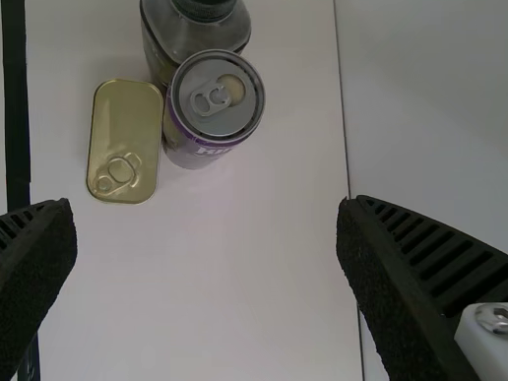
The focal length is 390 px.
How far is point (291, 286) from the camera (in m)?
0.378
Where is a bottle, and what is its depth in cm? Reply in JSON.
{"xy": [192, 9], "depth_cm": 21.3}
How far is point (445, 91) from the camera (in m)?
0.271
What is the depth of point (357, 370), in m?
0.386
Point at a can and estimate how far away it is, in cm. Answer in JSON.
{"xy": [215, 100], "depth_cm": 22.0}
